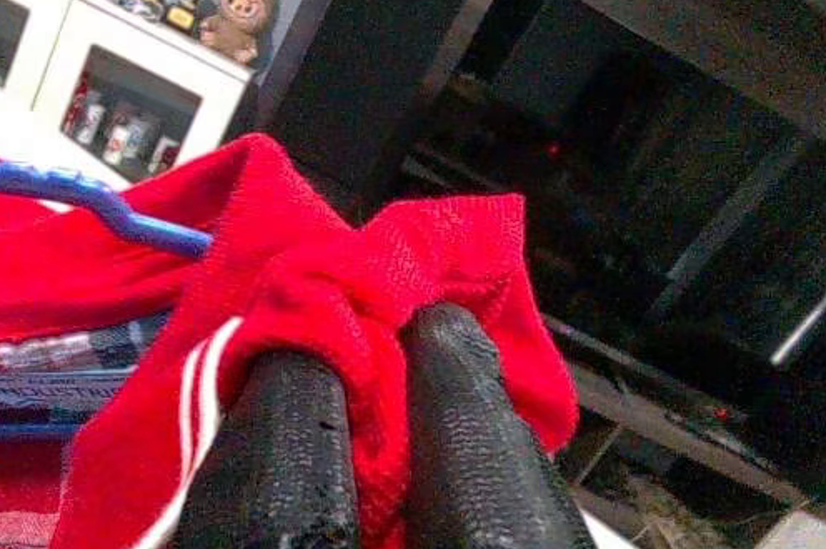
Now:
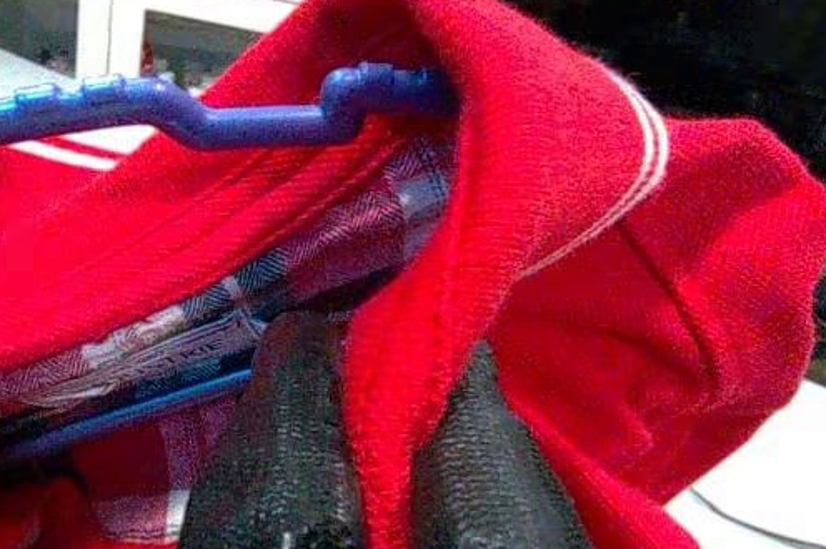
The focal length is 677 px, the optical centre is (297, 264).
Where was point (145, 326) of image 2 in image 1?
moved
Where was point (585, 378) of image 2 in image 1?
hidden
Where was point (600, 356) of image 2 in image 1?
hidden
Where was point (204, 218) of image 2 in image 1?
moved
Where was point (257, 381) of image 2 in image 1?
on the gripper
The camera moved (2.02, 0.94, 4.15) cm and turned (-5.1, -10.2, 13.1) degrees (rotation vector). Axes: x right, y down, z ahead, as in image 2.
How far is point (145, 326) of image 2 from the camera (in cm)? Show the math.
Match in image 1: it moved, so can't triangulate
Depth by eye ≈ 10.3 cm
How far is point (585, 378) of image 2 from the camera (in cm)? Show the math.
Match in image 1: hidden, so can't triangulate
Depth by eye ≈ 12.1 cm
